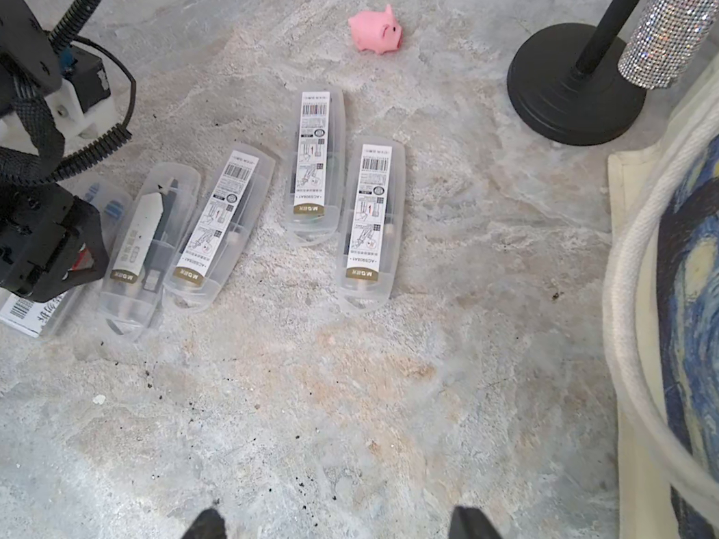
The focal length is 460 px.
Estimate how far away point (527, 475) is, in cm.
31.0
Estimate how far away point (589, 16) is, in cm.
44.3
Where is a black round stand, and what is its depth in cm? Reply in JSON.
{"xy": [580, 109], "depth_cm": 38.6}
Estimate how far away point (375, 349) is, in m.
0.35
